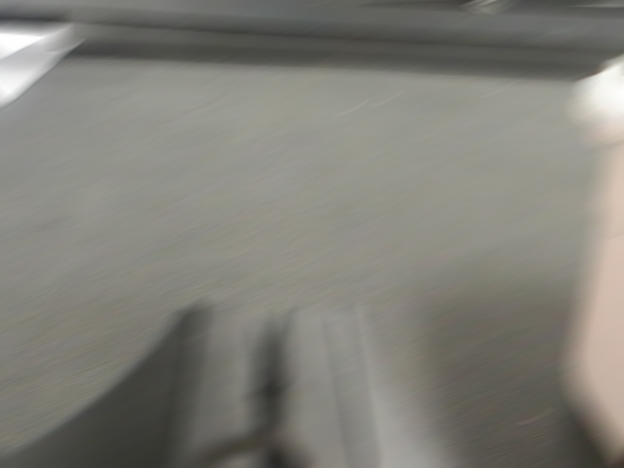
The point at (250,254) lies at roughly 0.449 metres from the camera.
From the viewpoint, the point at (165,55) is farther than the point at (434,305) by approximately 0.494 metres.
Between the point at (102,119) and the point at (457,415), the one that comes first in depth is the point at (457,415).
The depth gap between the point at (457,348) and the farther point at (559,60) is 0.585 metres.
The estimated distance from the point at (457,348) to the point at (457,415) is 0.055 metres.
